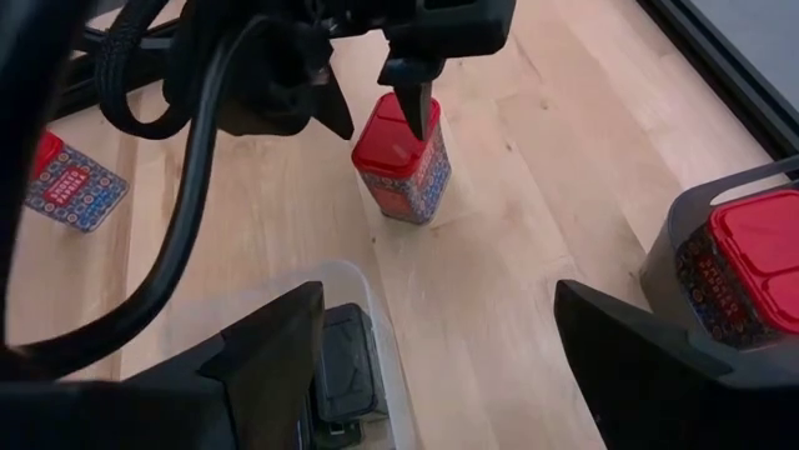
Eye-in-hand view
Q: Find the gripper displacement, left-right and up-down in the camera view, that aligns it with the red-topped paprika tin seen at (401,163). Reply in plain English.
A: 0.012 m left and 0.002 m up to line up with the red-topped paprika tin seen at (401,163).
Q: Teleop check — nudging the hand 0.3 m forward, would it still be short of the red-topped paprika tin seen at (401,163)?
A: no
